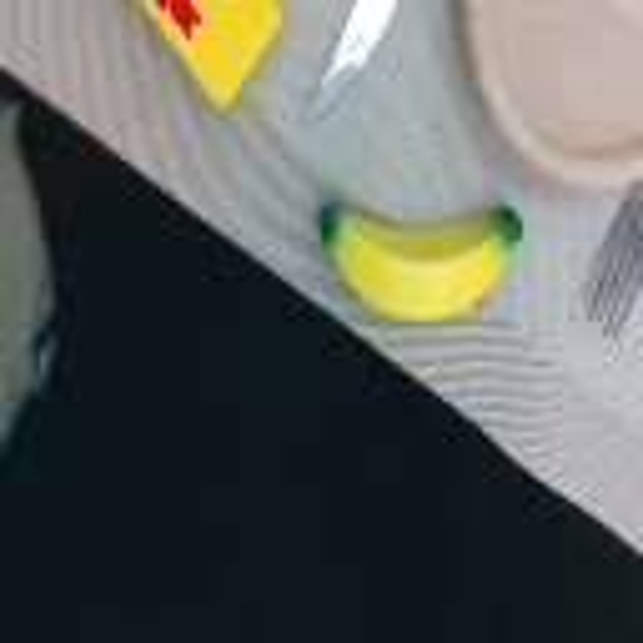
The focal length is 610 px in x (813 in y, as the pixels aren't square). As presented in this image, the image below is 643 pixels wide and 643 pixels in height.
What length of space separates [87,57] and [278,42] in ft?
0.263

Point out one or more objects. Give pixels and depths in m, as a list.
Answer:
- dark table (228,479): 0.323 m
- banana (419,258): 0.280 m
- plate (565,87): 0.263 m
- box (208,37): 0.249 m
- fork (615,253): 0.290 m
- knife (354,62): 0.261 m

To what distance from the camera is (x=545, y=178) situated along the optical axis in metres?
0.278

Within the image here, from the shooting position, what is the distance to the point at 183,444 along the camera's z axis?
1.039 feet

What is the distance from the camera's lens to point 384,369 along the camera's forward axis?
1.003ft

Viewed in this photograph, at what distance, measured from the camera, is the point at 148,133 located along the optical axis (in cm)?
26.9

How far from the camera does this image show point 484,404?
0.312m

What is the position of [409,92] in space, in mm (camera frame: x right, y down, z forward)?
(38, -76, 266)

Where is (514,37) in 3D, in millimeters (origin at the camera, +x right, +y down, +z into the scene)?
(81, -90, 256)

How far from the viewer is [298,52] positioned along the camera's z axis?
10.23 inches

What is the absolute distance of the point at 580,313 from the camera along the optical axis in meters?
0.299

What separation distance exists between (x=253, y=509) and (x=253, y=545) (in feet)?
0.056

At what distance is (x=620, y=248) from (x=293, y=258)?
15.3 cm

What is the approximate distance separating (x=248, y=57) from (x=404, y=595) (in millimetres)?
231

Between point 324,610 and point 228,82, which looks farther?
point 324,610

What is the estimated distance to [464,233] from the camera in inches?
11.07
